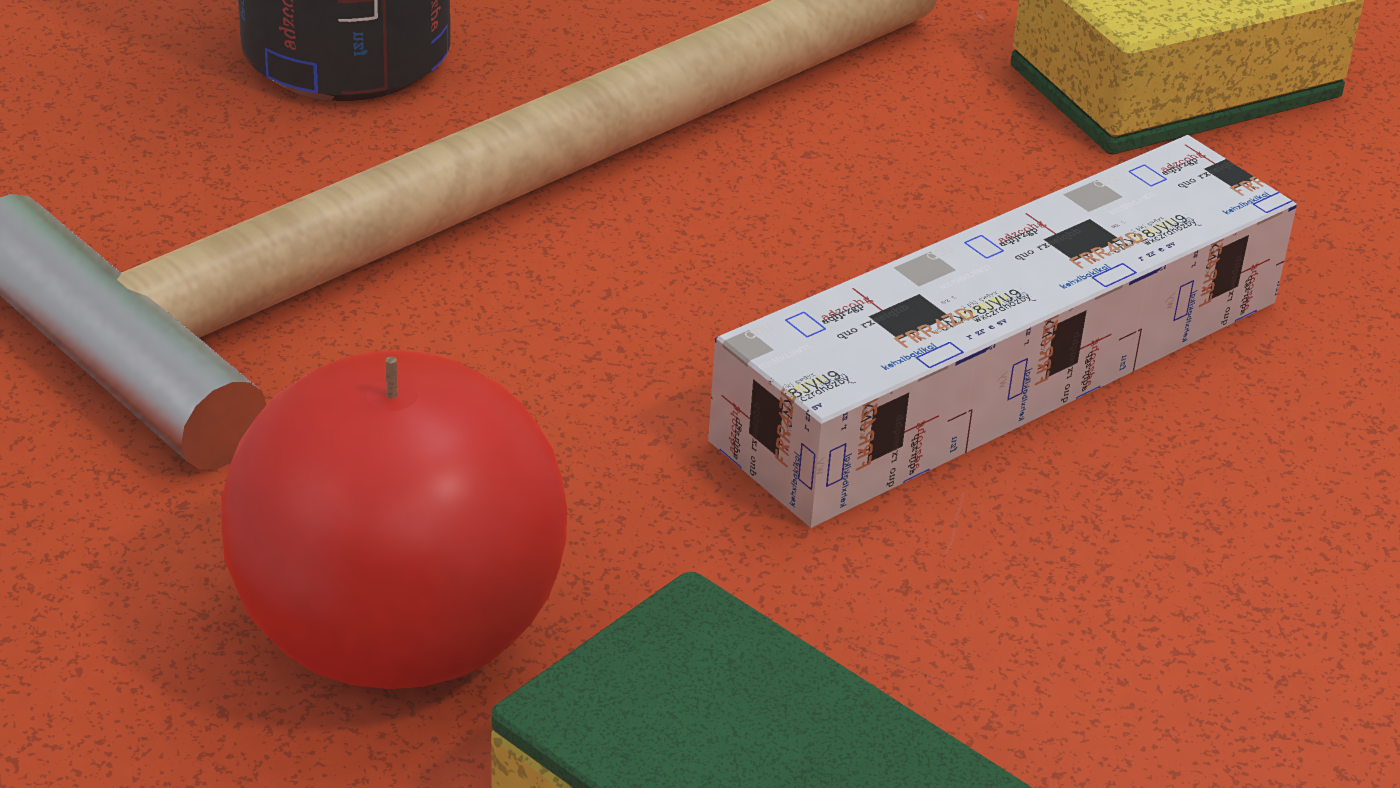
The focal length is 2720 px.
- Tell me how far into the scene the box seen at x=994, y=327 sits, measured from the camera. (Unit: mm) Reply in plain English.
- Measured from the camera, the box seen at x=994, y=327 is 726 mm away.
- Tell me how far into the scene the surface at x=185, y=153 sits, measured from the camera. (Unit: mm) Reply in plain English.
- Measured from the camera, the surface at x=185, y=153 is 838 mm away.
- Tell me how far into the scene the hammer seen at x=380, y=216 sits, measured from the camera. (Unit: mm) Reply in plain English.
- Measured from the camera, the hammer seen at x=380, y=216 is 782 mm away.
